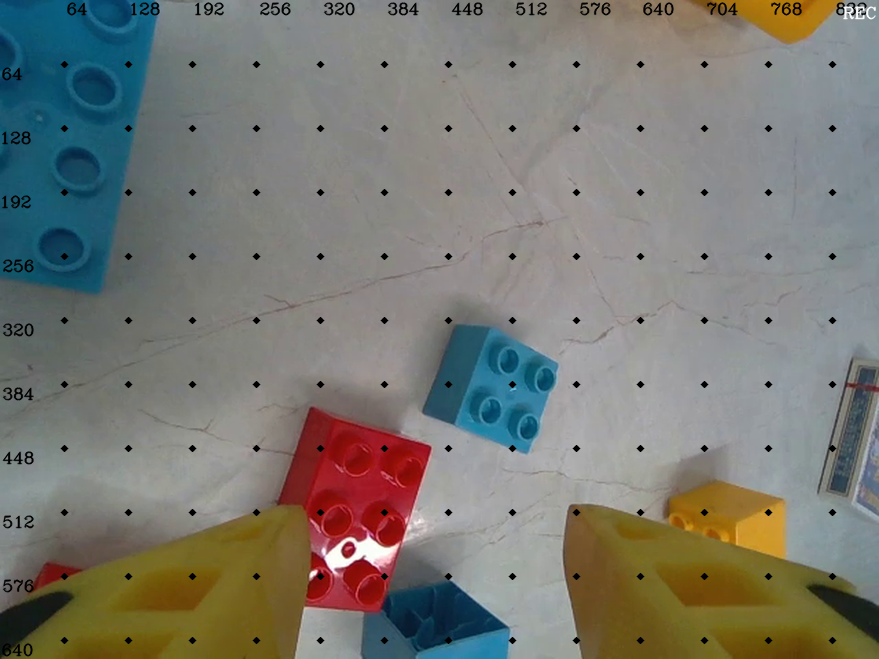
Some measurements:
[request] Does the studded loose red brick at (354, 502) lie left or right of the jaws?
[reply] left
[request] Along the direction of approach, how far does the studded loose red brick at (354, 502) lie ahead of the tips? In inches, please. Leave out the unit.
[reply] 1.6
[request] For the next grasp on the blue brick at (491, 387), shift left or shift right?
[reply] right
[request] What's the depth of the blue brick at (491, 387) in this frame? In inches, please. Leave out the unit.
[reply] 6.4
